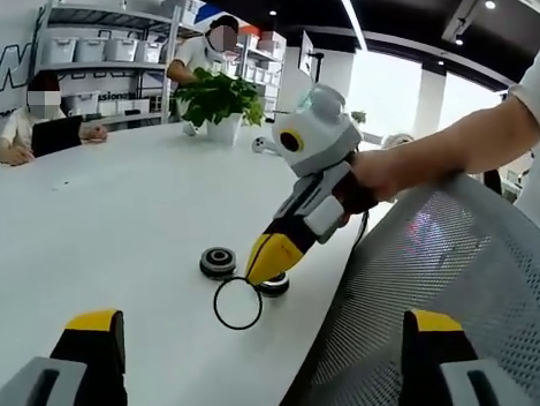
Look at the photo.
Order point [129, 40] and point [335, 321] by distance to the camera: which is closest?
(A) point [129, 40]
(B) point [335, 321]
(B) point [335, 321]
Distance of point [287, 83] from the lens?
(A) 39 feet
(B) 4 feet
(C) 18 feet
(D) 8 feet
(C) 18 feet
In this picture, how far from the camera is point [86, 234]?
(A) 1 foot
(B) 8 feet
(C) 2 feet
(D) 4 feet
(A) 1 foot
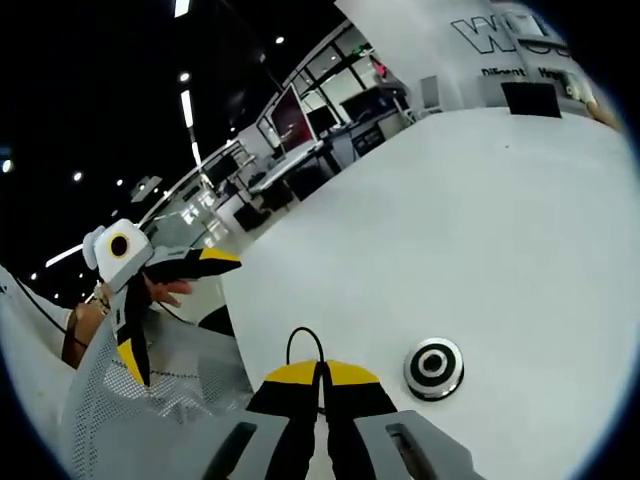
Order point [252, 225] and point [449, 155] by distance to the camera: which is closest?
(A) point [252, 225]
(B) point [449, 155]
(B) point [449, 155]
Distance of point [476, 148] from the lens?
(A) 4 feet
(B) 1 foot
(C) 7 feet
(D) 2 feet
(B) 1 foot
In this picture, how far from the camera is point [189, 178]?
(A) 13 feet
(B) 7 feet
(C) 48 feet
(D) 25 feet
(A) 13 feet
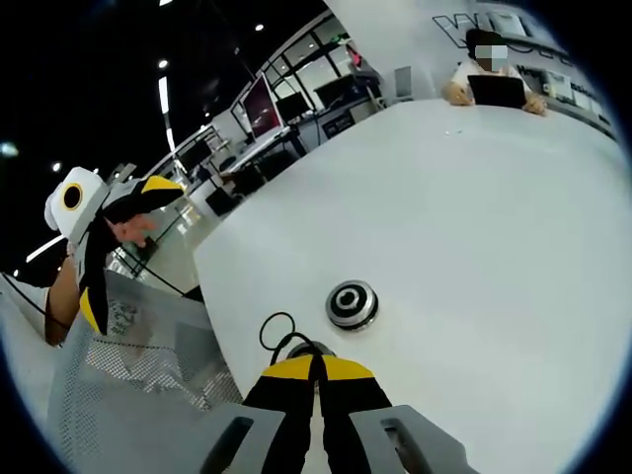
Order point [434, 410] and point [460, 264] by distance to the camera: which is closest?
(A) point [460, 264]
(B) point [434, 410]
(B) point [434, 410]
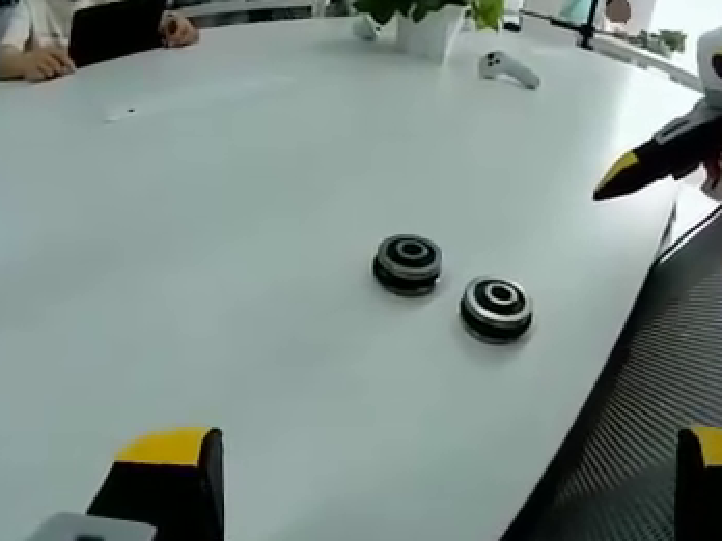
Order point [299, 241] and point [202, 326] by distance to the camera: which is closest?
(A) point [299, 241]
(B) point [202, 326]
(B) point [202, 326]
